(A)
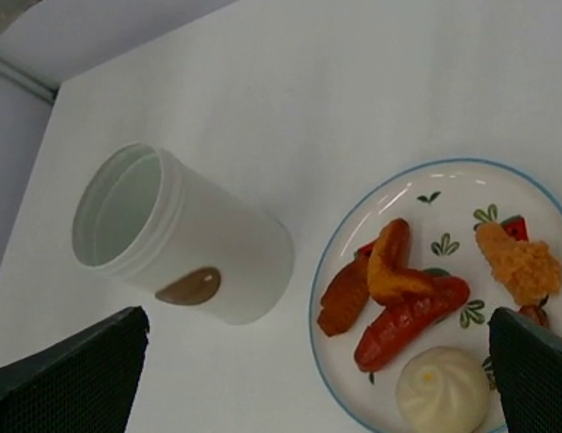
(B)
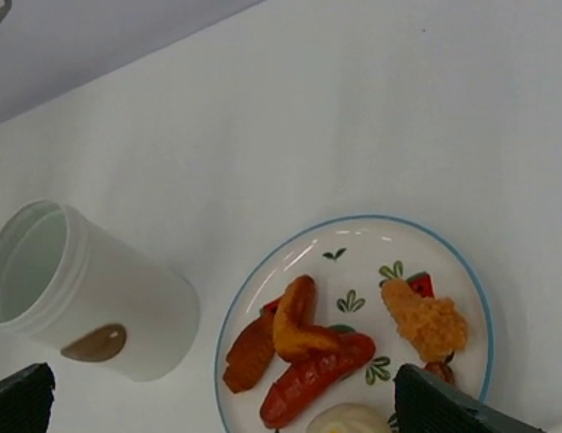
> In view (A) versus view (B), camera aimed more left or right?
left
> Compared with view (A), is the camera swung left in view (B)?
no
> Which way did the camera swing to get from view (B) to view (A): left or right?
left
